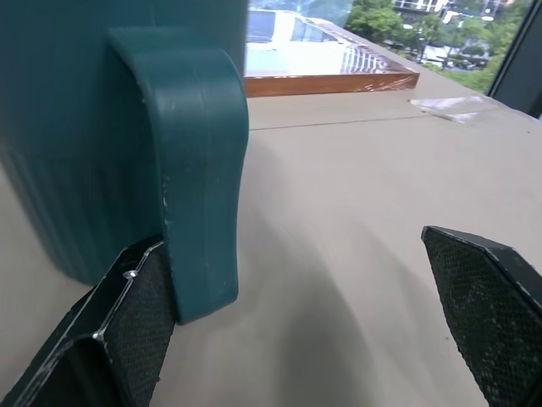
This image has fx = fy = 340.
(1) Which object has the greater depth, the surface at <301, 197> or the surface at <200, 56>?
Solution: I think the surface at <301, 197>.
(2) Tell me how far into the scene the surface at <316, 386> sits, measured from the camera.
Solution: Its depth is about 98 millimetres.
(3) How far away from the viewer does the surface at <172, 181> sit?
Solution: Depth: 67 millimetres.
(4) Please report the distance between the lens and the surface at <199, 37>.
Solution: Its depth is about 73 millimetres.
